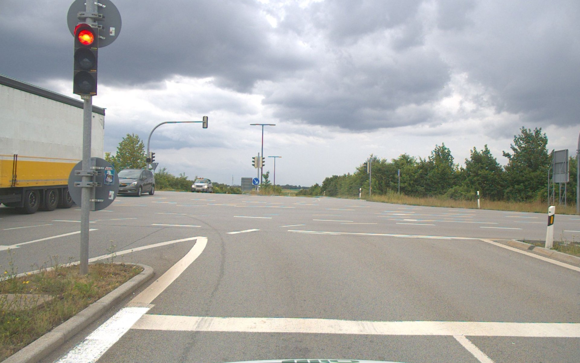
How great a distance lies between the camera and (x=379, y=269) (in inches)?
334

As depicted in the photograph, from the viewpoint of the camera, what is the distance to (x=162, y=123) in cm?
4375

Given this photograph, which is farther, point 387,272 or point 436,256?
point 436,256

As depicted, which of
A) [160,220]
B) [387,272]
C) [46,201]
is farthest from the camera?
[46,201]

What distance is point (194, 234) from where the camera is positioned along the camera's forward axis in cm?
1244

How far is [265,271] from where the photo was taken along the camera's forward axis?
8108 mm

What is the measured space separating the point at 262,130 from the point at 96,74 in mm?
42709

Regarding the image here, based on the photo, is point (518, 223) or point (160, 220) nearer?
point (160, 220)

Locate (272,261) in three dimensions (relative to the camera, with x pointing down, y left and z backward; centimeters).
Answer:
(144, 40, -892)

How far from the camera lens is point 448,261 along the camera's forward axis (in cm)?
947

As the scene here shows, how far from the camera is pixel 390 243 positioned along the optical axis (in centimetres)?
1203

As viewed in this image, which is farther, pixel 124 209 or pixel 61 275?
pixel 124 209

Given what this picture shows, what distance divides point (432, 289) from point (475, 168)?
40086 millimetres

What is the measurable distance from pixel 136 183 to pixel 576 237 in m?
23.5

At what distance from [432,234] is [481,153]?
34827mm

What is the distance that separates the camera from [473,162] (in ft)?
149

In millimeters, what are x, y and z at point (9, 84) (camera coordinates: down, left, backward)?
(-2673, 8519, -14578)

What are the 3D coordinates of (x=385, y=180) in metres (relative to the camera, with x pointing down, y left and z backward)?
(0.18, -8.97, -48.42)

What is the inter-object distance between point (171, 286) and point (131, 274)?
1.94ft

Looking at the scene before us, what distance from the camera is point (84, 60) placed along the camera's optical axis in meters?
6.68

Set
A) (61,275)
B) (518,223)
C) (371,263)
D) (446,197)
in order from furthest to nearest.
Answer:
(446,197)
(518,223)
(371,263)
(61,275)

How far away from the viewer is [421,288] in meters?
7.13

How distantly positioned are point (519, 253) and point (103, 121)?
17695 mm
